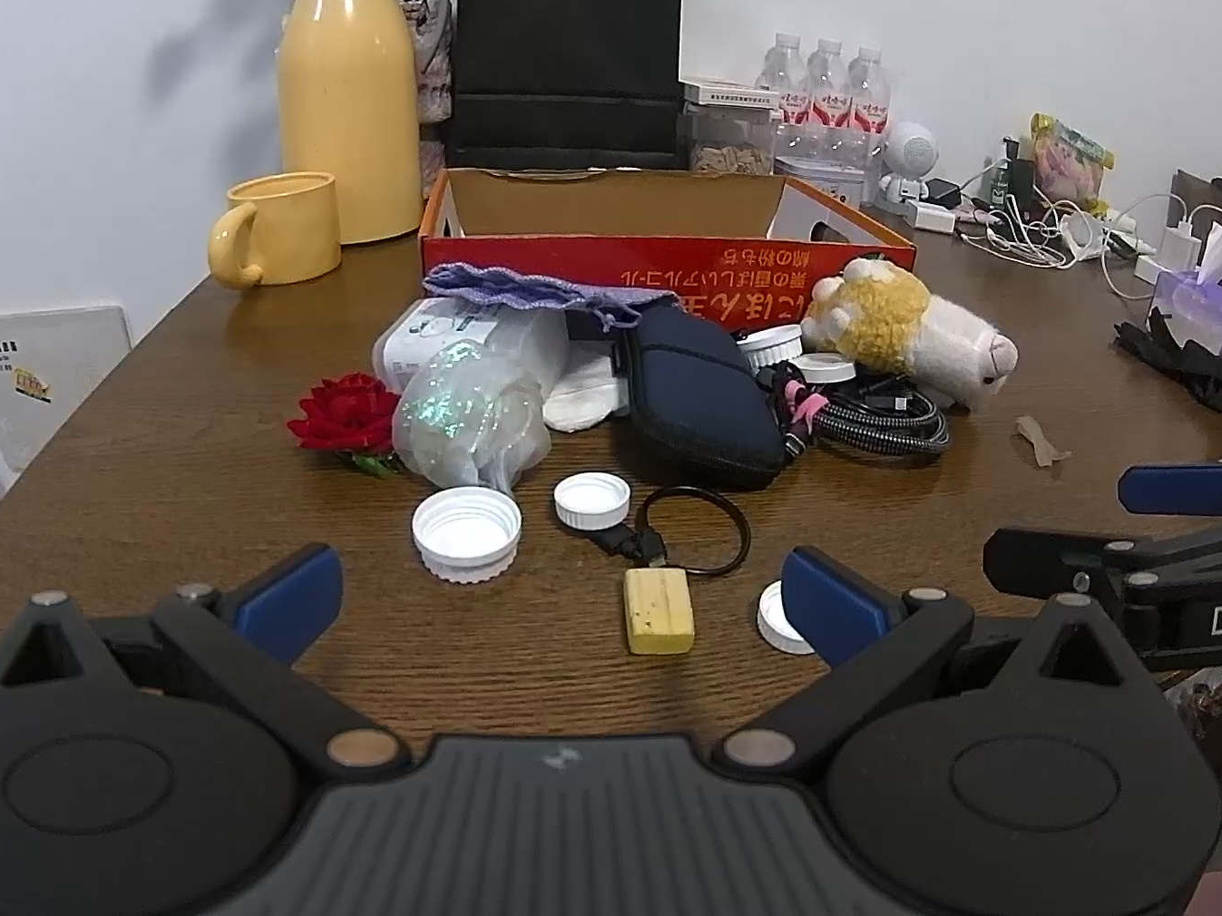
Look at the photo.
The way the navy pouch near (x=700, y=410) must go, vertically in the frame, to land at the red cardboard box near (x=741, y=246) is up.
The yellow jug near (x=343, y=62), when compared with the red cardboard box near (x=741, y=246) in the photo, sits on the left.
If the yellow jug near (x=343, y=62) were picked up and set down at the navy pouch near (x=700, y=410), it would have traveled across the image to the right.
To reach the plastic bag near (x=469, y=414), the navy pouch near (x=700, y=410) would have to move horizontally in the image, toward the left.
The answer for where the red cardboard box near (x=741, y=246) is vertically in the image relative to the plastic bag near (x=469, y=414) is up.
